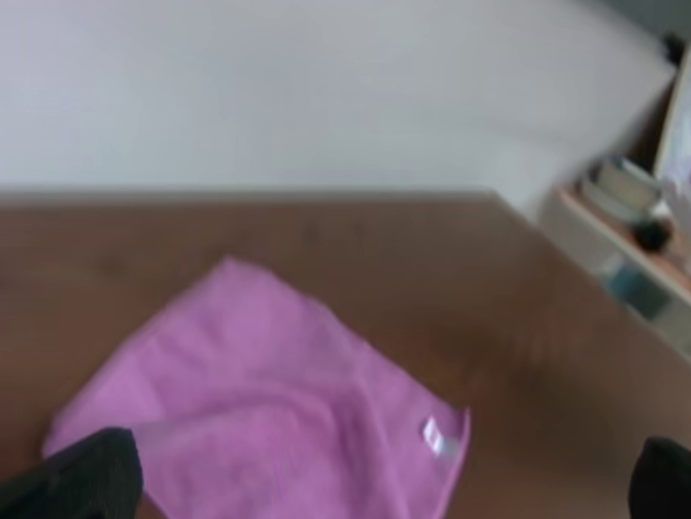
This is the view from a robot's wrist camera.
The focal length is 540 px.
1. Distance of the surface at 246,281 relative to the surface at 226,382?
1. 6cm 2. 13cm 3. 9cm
2
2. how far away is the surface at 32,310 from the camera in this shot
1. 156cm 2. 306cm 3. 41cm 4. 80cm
3
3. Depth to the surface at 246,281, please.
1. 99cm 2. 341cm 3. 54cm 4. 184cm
3
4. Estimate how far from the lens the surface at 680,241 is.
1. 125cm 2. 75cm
1
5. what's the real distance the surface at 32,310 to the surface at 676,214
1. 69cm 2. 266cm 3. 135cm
3
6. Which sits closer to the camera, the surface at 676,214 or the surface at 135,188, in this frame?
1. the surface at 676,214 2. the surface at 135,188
2
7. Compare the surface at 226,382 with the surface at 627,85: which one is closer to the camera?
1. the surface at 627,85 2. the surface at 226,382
2
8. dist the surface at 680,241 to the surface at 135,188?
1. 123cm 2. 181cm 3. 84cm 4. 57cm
1
